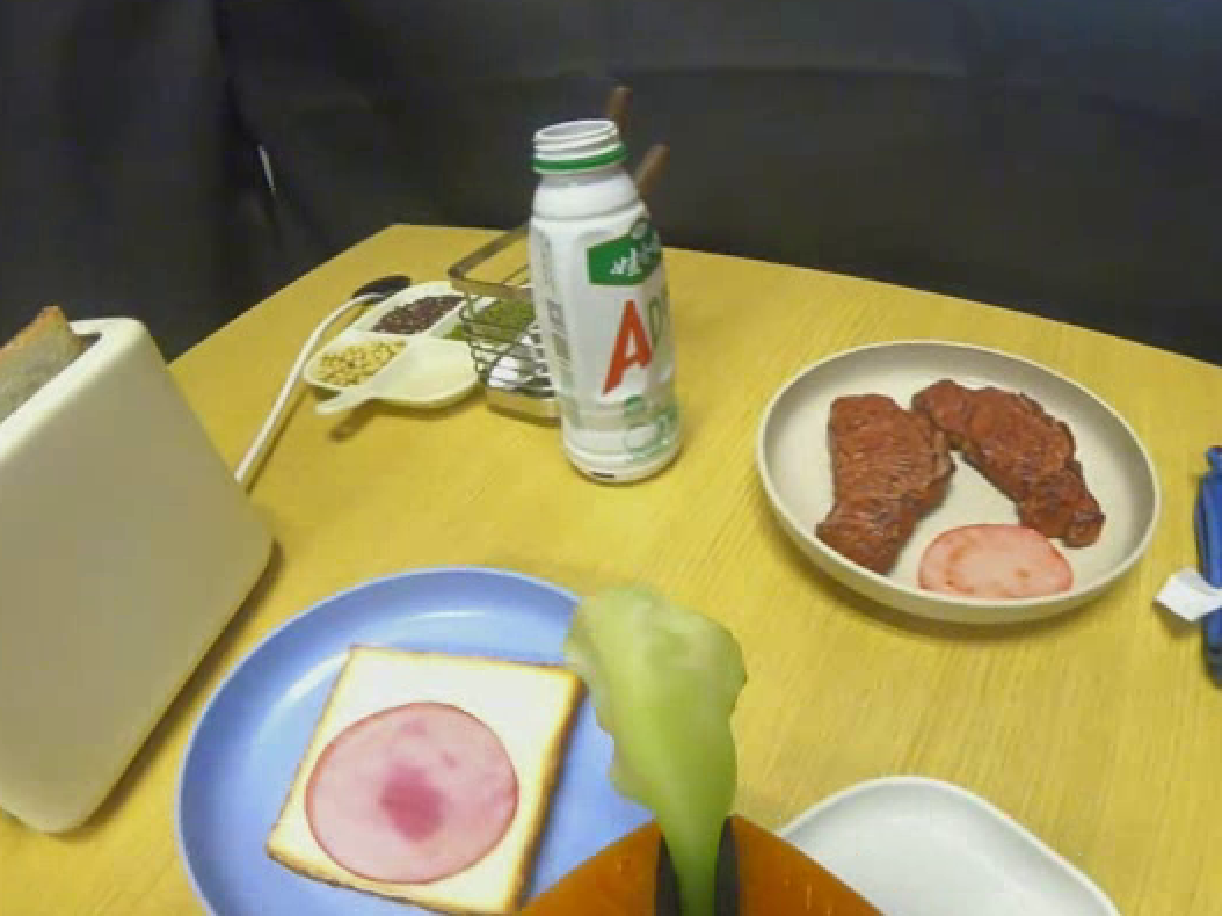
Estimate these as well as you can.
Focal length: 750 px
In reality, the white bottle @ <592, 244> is 5.9 centimeters wide.
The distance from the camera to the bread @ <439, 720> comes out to 25.3 centimeters.
